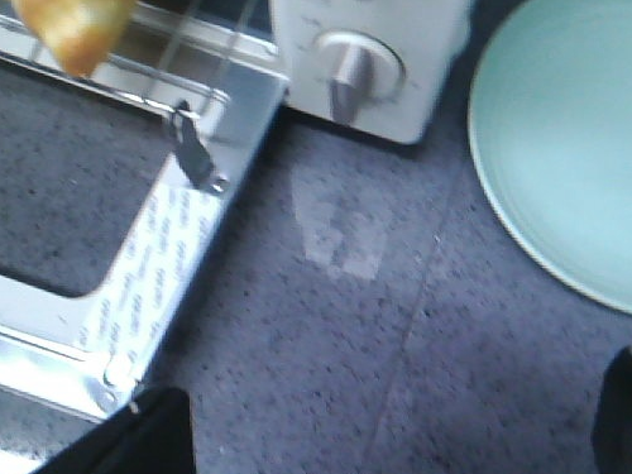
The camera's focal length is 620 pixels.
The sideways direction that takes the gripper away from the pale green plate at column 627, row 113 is left.
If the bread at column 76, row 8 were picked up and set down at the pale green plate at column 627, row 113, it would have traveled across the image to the right.
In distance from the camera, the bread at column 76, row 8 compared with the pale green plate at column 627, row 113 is closer.
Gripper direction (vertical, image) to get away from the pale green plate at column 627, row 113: down.
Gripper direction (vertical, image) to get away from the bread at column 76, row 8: down.
